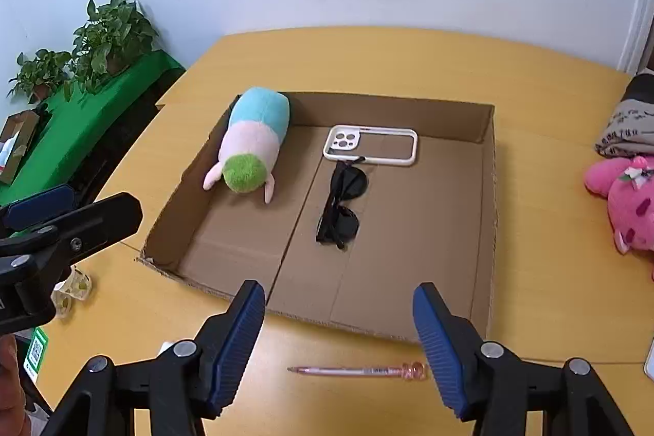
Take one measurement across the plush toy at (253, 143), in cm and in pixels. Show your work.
True span ≈ 8.3 cm
Edges: (223, 136), (279, 149)
Span in the image = √((279 - 223)² + (149 - 136)²) = 57 px
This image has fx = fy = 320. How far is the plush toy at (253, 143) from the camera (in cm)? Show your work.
Depth = focal length × true span / span in the image = 320 × 8.3 / 57 = 46.6 cm
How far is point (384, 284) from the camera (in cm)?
36.6
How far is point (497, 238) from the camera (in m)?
0.373
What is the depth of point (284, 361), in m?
0.332
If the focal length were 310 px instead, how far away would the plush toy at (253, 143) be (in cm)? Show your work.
Depth = focal length × true span / span in the image = 310 × 8.3 / 57 = 45.1 cm
